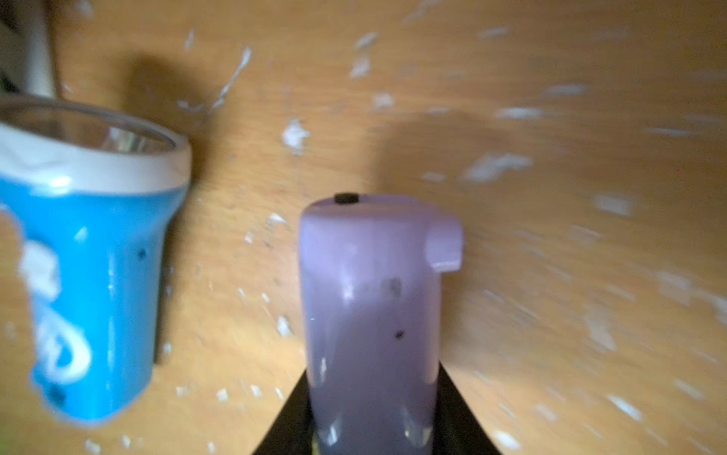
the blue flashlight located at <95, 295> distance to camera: 8.5 cm
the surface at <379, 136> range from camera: 9.6 cm
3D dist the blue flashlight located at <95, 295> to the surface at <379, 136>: 11.1 cm
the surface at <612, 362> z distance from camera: 10.3 cm
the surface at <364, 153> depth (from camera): 9.8 cm
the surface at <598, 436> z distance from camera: 11.0 cm
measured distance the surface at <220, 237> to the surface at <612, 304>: 16.1 cm
